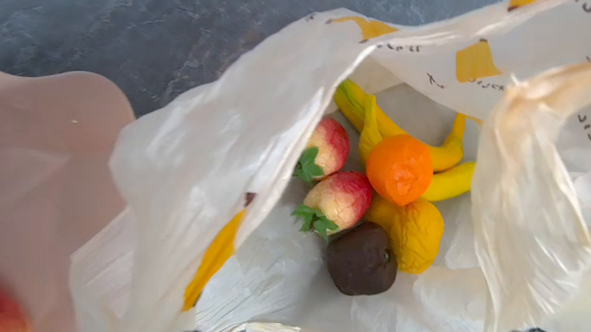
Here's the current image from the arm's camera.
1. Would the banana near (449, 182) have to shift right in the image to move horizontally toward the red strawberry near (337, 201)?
no
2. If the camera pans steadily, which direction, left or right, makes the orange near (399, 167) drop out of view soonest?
left
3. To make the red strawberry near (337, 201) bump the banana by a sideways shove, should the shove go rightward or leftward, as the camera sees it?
rightward
